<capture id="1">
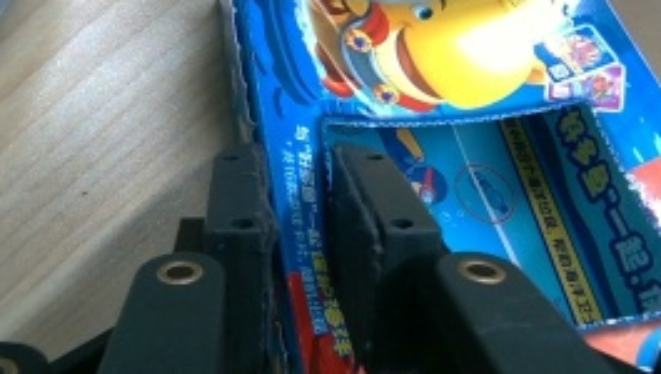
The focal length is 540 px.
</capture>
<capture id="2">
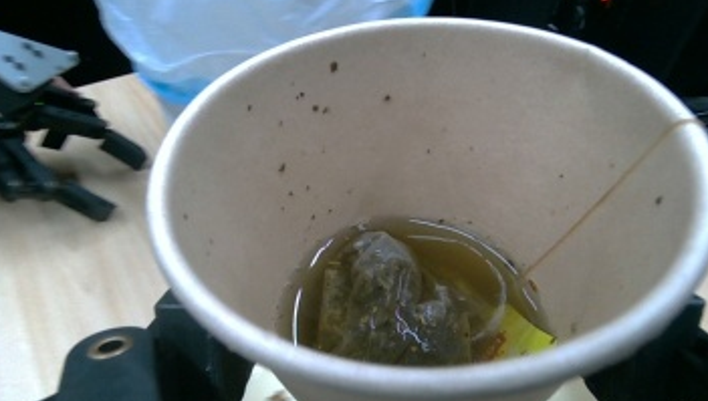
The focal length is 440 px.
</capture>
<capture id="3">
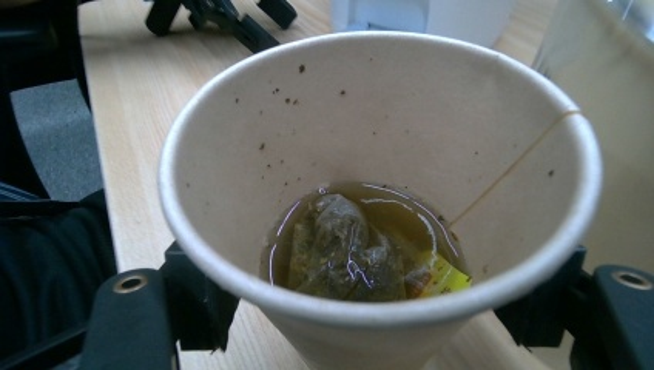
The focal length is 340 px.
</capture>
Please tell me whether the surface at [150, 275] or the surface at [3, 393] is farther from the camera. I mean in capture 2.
The surface at [150, 275].
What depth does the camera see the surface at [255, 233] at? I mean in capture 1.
Close to 7.6 centimeters.
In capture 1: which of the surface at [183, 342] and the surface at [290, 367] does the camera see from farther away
That's the surface at [290, 367].
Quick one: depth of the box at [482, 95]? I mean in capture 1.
The depth is 12.7 centimeters.
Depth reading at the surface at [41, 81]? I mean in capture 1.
Maybe 11.3 centimeters.
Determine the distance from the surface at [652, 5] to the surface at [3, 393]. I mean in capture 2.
~213.3 centimeters
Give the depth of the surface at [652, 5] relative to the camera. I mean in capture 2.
Close to 166.5 centimeters.
